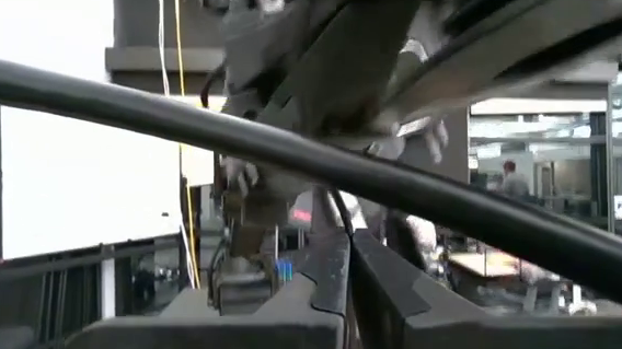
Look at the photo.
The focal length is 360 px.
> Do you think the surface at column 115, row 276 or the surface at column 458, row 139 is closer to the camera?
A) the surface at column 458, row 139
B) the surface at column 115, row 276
B)
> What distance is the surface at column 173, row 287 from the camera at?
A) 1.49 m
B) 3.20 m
B)
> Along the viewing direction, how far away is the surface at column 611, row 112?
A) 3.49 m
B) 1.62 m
A)
